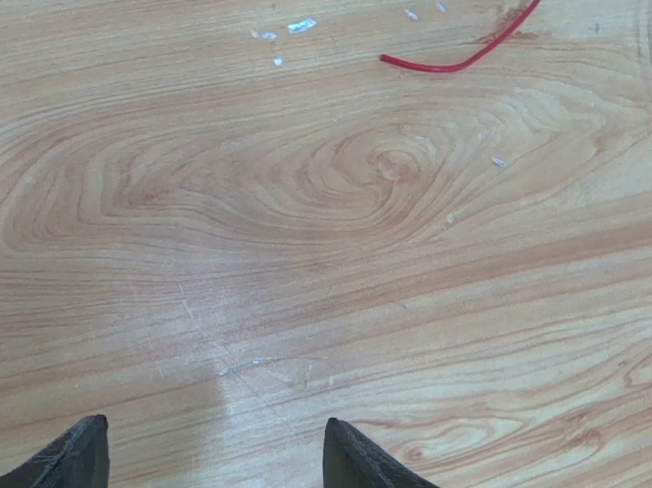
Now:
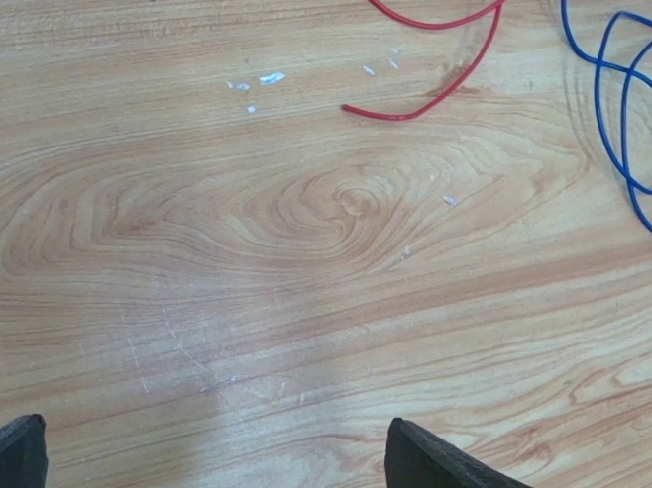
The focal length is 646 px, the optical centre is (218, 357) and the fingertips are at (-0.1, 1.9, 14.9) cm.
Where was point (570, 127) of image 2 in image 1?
[640, 76]
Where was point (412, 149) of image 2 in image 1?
[459, 105]
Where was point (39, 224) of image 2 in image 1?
[43, 194]
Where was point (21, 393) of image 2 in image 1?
[27, 378]
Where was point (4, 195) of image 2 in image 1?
[5, 163]
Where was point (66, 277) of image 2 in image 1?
[74, 252]
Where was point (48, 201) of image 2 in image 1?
[53, 168]
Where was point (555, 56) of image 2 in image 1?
out of view
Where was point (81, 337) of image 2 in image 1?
[91, 317]
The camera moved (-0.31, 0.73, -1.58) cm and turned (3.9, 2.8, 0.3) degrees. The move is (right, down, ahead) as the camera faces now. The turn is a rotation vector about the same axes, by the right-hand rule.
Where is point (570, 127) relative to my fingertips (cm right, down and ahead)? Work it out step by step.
Match in image 1: (640, 76)
Lens distortion: small
Without the rotation = (640, 76) rotated by (-3.9, -2.8, -0.3) degrees = (585, 132)
Shift in x = 585 − 570 = 15 px
Pixels from centre = 585 − 218 = 367 px
Depth = (focal length × move right − pixels from centre × move ahead) / shift = (646 × (-0.31) − 367 × (-1.58)) / 15 = (-200.26 − (-579.86)) / 15 = 379.6 / 15 = 25.3 cm
Right of the camera ≈ 14.0 cm
Down from the camera ≈ -9.1 cm
From the fingertips = (right, down, depth) − fingertips = (14.0, -9.1, 25.3) − (-0.1, 1.9, 14.9) = (14.1, -11.0, 10.4) cm
Would closing now pinch that exact spot? no
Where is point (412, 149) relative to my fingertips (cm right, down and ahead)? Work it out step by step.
Match in image 1: (459, 105)
Lens distortion: small
Without the rotation = (459, 105) rotated by (-3.9, -2.8, -0.3) degrees = (417, 157)
Shift in y = 157 − 149 = 8 px, too small to triangulate
Depth ≈ 23.1 cm
Right of the camera = (x − centre x) × depth / focal length = (412 − 218) × 23.1 / 646 = 6.9 cm
Down from the camera = (y − centre y) × depth / focal length = (149 − 357) × 23.1 / 646 = -7.4 cm
From the fingertips = (right, down, depth) − fingertips = (6.9, -7.4, 23.1) − (-0.1, 1.9, 14.9) = (7.0, -9.3, 8.2) cm
Would closing now pinch that exact spot? no
